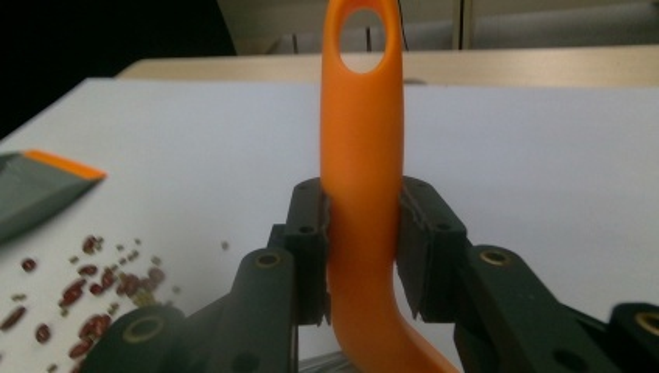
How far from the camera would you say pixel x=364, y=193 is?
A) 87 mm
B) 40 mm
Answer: A) 87 mm
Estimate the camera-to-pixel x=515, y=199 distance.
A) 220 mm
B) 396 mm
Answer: A) 220 mm
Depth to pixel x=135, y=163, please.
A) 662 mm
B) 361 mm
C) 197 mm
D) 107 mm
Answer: B) 361 mm
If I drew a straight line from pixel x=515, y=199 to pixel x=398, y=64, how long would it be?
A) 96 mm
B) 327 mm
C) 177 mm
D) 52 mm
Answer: C) 177 mm
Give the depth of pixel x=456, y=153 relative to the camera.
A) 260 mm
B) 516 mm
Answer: A) 260 mm
